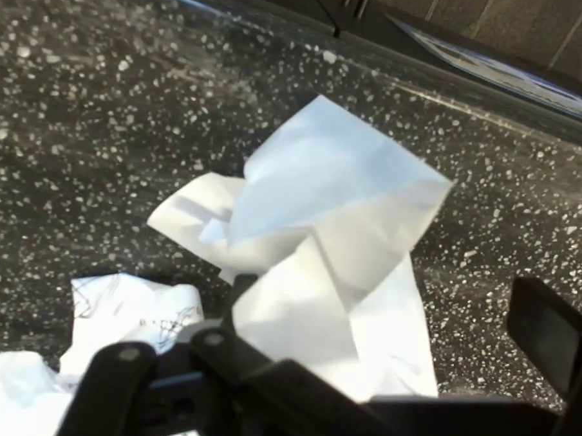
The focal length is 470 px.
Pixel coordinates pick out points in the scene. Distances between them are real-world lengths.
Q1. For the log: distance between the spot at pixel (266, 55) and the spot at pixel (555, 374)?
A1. 13.2 cm

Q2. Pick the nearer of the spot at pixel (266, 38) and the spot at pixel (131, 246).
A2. The spot at pixel (266, 38)

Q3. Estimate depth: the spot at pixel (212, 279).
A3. 20.9 cm

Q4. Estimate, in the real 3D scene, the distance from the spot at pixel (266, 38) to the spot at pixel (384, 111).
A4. 4.9 cm

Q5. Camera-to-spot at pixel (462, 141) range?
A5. 18.1 cm

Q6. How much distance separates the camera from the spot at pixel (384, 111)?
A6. 17.3 cm

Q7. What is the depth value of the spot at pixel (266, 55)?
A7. 16.1 cm

